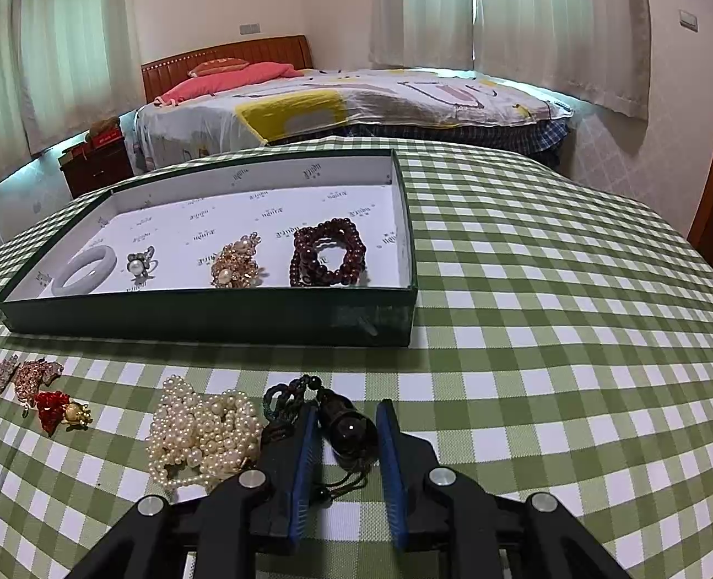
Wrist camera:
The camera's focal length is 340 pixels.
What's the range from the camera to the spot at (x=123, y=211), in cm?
33.3 cm

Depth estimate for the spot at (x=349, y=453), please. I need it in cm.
10.8 cm

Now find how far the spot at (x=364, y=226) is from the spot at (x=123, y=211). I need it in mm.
303 mm

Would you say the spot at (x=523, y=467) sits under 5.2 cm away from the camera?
No

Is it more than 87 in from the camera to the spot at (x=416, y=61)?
No

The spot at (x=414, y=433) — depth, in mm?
121 mm

